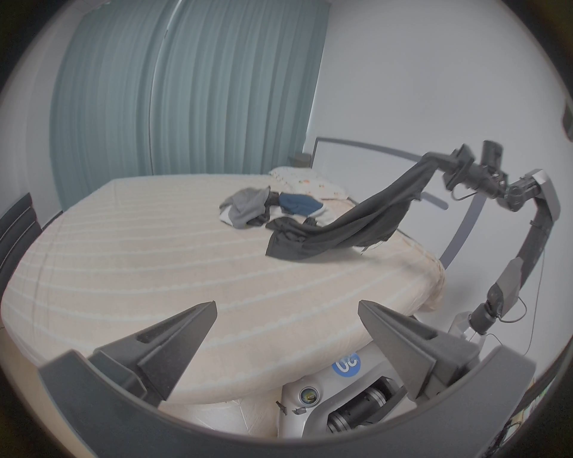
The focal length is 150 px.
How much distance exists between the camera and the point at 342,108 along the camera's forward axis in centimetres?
109.8

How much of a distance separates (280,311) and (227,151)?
1626 millimetres

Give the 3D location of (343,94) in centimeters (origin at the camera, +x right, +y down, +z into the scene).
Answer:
(50.9, -119.4, 105.2)

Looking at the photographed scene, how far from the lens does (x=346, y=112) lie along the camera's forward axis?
1.060 m

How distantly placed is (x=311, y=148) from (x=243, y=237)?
1495mm

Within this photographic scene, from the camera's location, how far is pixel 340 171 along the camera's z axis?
1187 mm

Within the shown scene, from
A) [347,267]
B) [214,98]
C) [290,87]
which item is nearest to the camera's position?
[347,267]

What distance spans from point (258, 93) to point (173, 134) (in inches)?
37.15

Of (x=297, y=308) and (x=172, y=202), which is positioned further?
(x=172, y=202)

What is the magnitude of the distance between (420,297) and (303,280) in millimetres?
472

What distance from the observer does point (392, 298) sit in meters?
0.385

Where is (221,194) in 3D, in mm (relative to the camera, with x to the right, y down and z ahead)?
(-374, -198, 851)

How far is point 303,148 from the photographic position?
1.790 m

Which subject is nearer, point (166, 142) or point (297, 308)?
point (297, 308)

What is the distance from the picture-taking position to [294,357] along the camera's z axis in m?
0.244

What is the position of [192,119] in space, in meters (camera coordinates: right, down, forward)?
(-0.901, -1.059, 1.155)

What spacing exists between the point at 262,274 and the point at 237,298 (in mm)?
99

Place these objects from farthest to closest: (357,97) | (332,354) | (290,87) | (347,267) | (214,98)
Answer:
(290,87) → (214,98) → (357,97) → (347,267) → (332,354)

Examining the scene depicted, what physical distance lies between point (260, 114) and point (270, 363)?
1.857 meters

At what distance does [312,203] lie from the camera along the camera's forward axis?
0.714m

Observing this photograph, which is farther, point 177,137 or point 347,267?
point 177,137

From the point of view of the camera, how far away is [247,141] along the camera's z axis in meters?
1.486

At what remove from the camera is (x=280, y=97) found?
135.3cm
